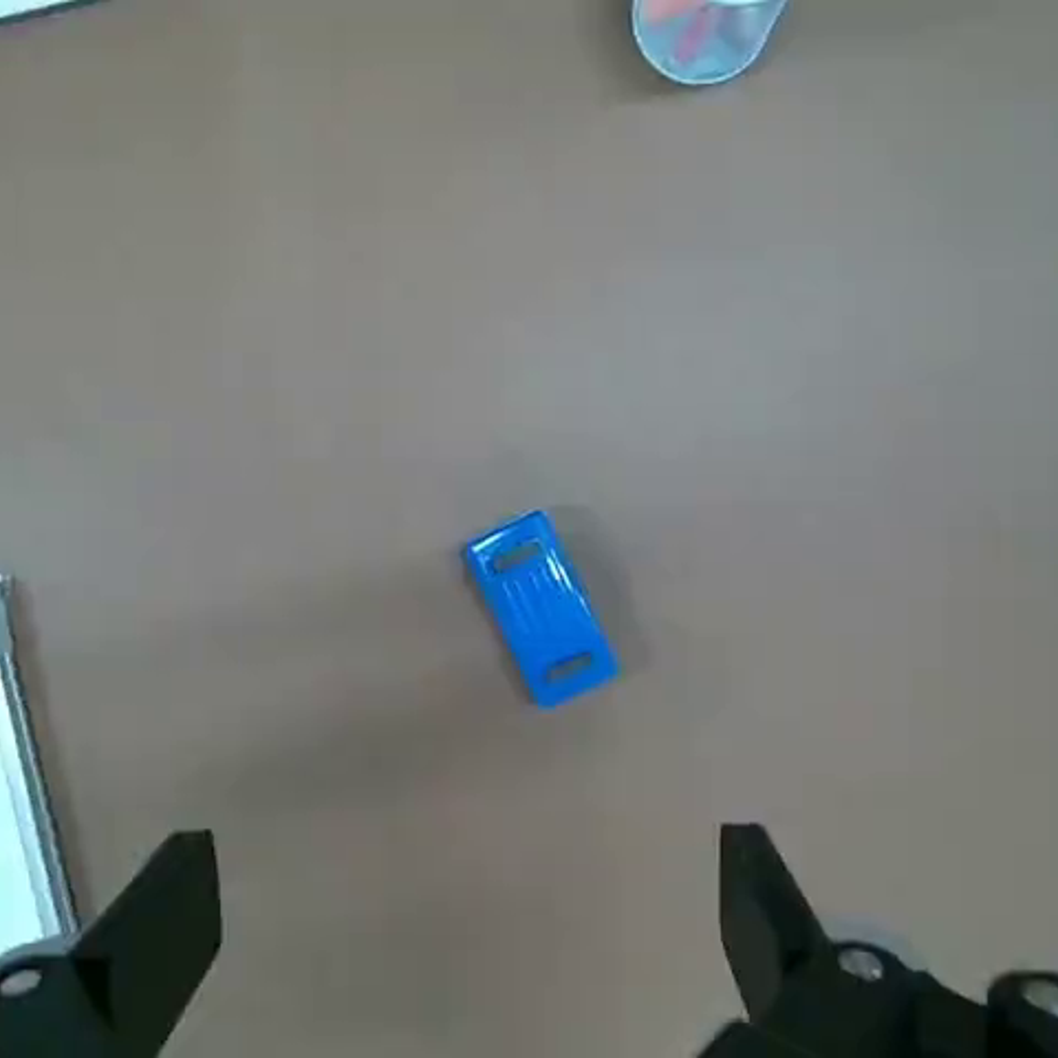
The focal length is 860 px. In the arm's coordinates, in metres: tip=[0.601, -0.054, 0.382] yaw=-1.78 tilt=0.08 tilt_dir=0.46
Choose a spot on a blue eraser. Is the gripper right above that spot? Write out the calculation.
Blue eraser: at (541, 611)
Going straight down, the gripper lands at: (538, 594)
Offset right in the picture ≈ 0.001 m
Offset up in the picture ≈ -0.010 m
Picture right, in the arm's axes = (cos(yaw), sin(yaw)) = (cos(-1.78), sin(-1.78)) = (-0.208, -0.978)
Picture up, in the arm's axes = (-sin(yaw), cos(yaw)) = (0.978, -0.208)
Move = offset right · picture right + offset up · picture up = 0.001 · (-0.208, -0.978) + (-0.010) · (0.978, -0.208) = (-0.010, 0.001) m
Target = tip + move = (0.601, -0.054) + (-0.010, 0.001) = (0.591, -0.053) m
Distance to move = √((-0.010)² + 0.001²) = 0.010 m
Lined up (within 0.02 m)? 0.010 < 0.02, so yes
